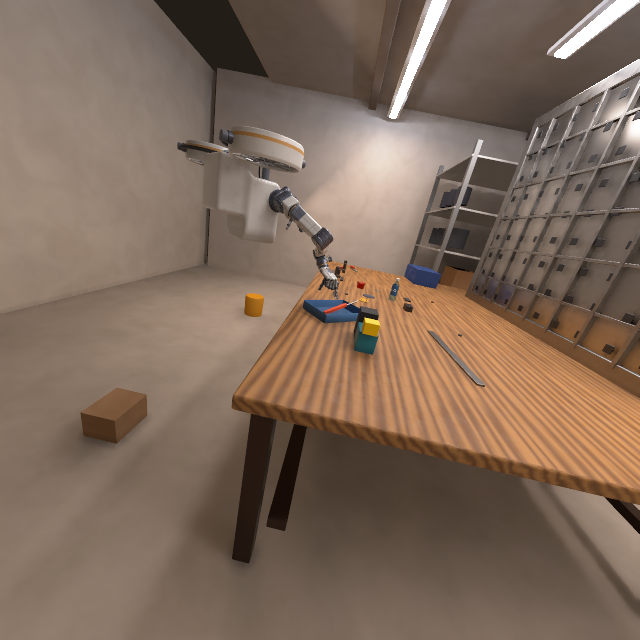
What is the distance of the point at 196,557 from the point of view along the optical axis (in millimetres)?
988

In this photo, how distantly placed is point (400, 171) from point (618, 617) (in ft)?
16.41

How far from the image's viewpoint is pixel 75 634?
0.77 meters

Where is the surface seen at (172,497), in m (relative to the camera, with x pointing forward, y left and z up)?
(1.165, 0.651, -0.784)

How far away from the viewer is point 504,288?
2424mm

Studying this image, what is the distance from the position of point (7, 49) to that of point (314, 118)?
3.49 meters

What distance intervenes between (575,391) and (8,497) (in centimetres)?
239.3

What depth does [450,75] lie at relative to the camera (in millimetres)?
3131

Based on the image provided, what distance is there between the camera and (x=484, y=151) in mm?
4223

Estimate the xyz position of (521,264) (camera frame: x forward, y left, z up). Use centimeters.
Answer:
(226.9, -173.3, 47.7)

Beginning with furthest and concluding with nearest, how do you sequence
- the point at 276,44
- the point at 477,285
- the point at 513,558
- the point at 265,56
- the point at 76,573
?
1. the point at 265,56
2. the point at 276,44
3. the point at 477,285
4. the point at 513,558
5. the point at 76,573

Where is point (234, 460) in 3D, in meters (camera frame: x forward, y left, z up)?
(1.393, 0.452, -0.742)

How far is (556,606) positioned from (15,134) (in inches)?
172.60

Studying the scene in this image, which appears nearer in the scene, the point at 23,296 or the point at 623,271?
the point at 623,271

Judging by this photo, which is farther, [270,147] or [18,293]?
[18,293]

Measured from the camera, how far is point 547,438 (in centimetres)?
79.3

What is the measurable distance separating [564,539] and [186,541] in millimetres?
1813

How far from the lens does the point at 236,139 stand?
92.3 cm

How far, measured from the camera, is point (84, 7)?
235.3cm

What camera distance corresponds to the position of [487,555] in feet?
3.93

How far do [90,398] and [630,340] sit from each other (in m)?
2.96

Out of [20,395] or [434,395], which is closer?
[434,395]

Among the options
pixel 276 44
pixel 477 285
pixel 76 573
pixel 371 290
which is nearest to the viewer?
pixel 76 573
